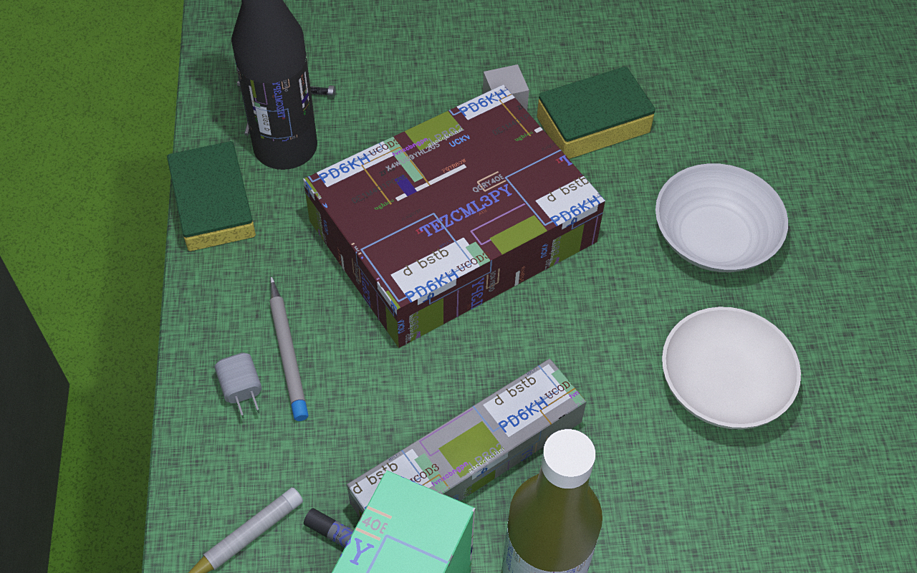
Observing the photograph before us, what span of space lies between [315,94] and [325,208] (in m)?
0.190

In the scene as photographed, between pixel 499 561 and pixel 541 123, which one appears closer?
pixel 499 561

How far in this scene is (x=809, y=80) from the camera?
1.162m

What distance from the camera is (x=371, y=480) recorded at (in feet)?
2.901

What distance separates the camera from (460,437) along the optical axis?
0.905 meters

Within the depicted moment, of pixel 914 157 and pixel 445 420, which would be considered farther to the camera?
pixel 914 157

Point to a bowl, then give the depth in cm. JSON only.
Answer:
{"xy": [731, 367], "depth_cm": 98.0}

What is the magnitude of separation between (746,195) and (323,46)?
1.433ft

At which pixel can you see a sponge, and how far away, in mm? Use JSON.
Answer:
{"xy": [595, 112], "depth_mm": 1091}

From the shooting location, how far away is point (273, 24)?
0.957 m

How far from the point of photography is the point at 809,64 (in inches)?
46.23

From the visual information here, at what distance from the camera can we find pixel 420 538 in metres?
0.742

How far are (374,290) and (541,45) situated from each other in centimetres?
35.6

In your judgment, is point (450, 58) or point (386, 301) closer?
point (386, 301)

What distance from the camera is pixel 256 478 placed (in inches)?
36.36

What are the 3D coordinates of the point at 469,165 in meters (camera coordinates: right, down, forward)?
(0.010, -0.104, 1.018)

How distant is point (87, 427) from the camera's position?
72.93 inches

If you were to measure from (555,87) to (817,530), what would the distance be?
487 mm

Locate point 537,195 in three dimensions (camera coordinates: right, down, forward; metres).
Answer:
(0.067, -0.077, 1.002)
